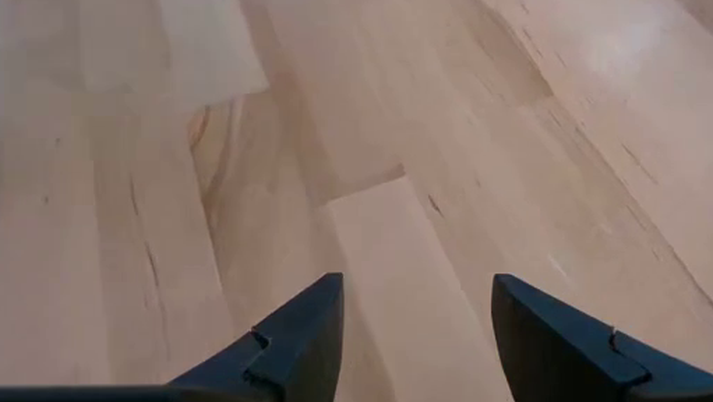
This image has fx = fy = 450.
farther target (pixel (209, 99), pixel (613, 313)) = Pixel (209, 99).
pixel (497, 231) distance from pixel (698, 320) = 84 mm.
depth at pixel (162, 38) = 269 mm.
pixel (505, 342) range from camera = 95 mm.
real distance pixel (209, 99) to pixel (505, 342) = 200 mm.
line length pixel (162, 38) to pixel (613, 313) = 270 mm.
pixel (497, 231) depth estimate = 193 mm.
